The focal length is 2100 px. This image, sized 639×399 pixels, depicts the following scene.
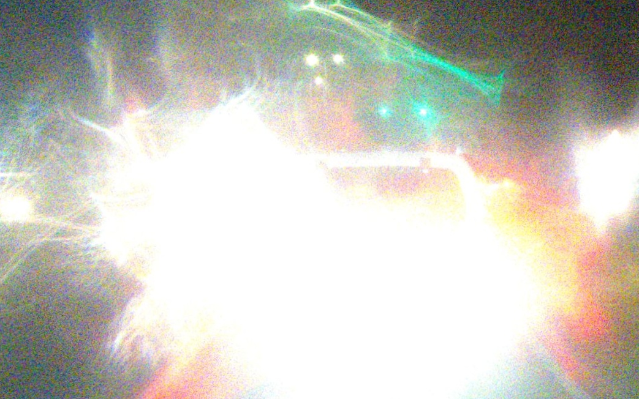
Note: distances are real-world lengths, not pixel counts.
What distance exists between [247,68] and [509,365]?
2.60 meters

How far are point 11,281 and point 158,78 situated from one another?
21.7m

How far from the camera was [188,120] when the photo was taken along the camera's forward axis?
13739 millimetres

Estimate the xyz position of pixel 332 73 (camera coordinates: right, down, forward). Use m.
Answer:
(0.08, -0.83, 13.84)

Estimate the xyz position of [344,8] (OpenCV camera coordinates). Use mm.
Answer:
(165, -1242, 13714)

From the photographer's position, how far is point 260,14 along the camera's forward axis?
45.3 feet

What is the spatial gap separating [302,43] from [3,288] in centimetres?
1864

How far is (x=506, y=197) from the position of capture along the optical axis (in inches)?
545

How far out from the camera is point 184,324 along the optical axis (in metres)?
13.8

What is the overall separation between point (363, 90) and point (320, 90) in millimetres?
290

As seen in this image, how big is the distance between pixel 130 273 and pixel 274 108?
4.71 feet

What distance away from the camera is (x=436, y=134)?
45.4ft

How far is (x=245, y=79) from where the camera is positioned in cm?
1384

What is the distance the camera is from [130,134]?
1385cm

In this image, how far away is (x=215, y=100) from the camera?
13.9 metres

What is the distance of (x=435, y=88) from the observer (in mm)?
13868

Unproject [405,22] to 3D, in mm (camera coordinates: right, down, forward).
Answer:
(564, -1153, 13788)

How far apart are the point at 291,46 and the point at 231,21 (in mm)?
429
